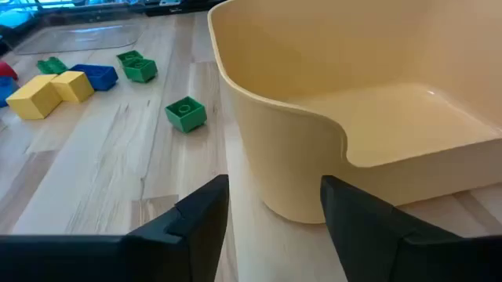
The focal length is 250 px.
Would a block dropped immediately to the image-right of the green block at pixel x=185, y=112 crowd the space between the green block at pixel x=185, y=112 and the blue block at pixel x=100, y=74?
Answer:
no
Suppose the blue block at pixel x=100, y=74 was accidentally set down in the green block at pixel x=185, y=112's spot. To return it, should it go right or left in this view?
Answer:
left
